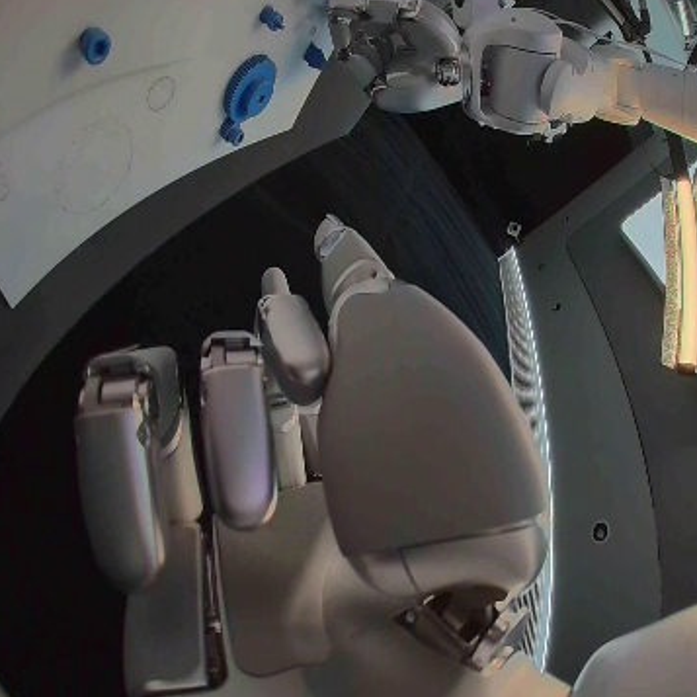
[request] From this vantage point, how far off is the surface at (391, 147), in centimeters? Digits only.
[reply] 161.0
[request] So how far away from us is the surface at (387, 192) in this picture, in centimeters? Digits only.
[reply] 136.4
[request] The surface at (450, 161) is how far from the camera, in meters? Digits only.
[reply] 2.171
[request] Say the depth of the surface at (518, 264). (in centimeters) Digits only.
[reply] 221.8
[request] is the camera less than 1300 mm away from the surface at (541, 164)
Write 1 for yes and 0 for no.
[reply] 0
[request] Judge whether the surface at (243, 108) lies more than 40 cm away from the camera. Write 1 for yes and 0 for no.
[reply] 0
